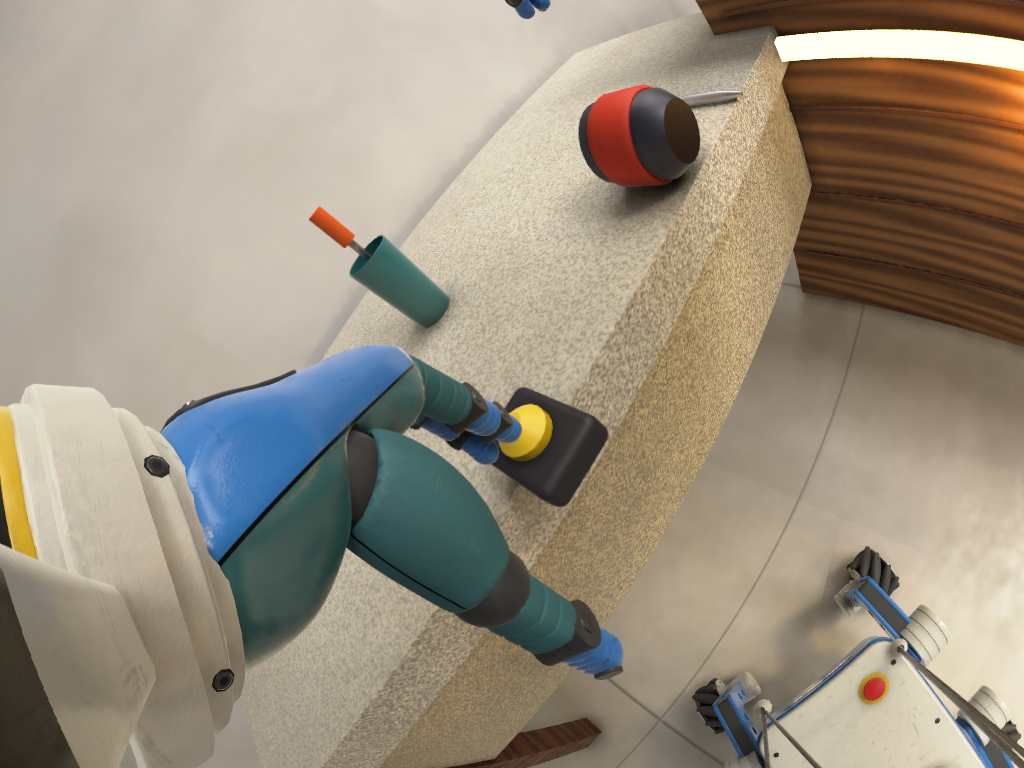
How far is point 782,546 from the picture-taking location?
2.555 ft

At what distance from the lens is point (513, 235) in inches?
22.19

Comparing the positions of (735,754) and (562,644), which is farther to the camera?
(735,754)

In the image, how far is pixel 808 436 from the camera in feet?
2.812

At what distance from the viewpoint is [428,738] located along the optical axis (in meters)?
0.417

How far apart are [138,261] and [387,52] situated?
0.709 metres

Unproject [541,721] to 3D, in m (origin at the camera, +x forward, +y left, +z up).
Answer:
(0.883, -0.078, -0.891)

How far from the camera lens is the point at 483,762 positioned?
51.5 centimetres

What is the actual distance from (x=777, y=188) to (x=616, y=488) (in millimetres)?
583

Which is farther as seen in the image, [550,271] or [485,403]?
[550,271]

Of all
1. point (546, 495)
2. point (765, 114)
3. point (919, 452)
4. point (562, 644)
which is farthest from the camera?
point (919, 452)

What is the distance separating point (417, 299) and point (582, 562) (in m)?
0.391

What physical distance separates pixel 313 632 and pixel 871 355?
1.275 metres

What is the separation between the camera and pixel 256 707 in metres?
0.402

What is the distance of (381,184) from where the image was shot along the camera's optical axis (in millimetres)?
856

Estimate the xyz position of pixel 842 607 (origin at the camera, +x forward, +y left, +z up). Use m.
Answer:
(0.574, -0.642, -0.434)

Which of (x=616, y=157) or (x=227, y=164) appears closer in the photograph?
(x=616, y=157)

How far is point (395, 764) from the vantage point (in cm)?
39.6

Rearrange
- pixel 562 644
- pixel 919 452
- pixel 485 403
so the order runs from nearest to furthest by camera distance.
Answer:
1. pixel 562 644
2. pixel 485 403
3. pixel 919 452

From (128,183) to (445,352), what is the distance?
75.2 cm

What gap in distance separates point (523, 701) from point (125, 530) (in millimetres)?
672

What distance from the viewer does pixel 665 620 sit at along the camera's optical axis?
86.2cm

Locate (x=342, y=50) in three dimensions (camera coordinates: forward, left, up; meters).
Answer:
(0.694, 0.376, 0.741)
